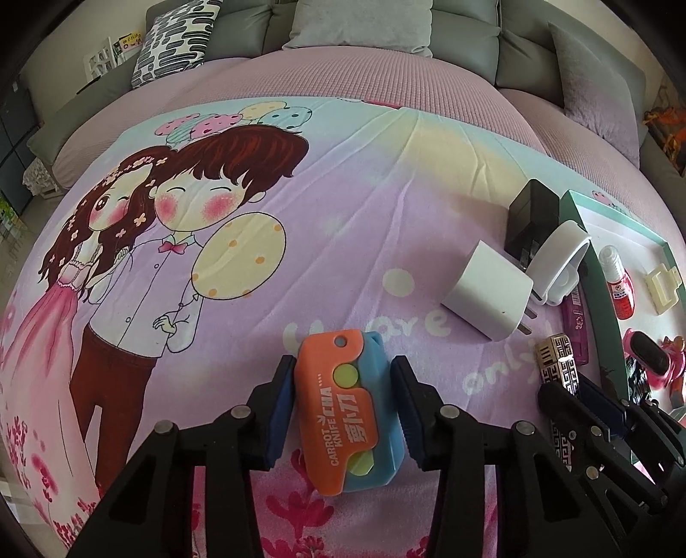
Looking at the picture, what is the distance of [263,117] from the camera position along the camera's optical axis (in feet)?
0.762

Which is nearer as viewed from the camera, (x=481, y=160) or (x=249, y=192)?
(x=249, y=192)

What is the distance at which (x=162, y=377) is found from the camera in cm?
11.7

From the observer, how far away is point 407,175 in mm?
186

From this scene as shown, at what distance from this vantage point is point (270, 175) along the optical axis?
18.3 cm

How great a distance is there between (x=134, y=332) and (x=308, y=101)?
301 mm

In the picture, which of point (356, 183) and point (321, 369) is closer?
point (321, 369)

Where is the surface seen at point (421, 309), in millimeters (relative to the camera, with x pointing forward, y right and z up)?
(140, 43, -7)

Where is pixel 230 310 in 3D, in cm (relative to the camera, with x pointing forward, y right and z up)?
(13.8, -6.2, -0.8)

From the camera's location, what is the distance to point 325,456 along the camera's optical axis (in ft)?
0.283

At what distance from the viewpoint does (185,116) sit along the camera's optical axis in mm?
259

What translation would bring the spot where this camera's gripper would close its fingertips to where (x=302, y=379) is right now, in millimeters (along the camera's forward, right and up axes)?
(-28, -16, 1)

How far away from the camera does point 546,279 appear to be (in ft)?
0.392

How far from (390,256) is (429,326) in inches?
1.85

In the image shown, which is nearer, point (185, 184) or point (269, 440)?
point (269, 440)

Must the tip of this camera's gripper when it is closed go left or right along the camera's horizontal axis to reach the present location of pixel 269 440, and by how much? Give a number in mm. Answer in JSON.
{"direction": "left", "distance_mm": 22}

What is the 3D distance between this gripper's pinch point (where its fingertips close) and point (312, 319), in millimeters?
28

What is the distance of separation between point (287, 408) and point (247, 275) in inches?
3.36

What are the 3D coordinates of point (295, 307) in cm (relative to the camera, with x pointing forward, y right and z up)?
(13.9, -2.5, -0.6)

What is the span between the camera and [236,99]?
0.968ft

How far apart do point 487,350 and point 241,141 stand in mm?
264

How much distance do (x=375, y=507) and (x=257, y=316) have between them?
0.115 meters

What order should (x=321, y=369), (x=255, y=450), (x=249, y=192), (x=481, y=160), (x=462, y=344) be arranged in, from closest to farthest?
(x=255, y=450), (x=321, y=369), (x=462, y=344), (x=249, y=192), (x=481, y=160)

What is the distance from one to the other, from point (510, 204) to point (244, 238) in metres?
0.211

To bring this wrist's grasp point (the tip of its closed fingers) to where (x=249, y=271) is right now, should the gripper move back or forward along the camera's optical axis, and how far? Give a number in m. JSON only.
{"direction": "forward", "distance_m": 0.019}

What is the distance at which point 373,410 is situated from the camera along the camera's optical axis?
0.094 meters

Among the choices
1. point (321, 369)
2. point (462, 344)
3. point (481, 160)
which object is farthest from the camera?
point (481, 160)
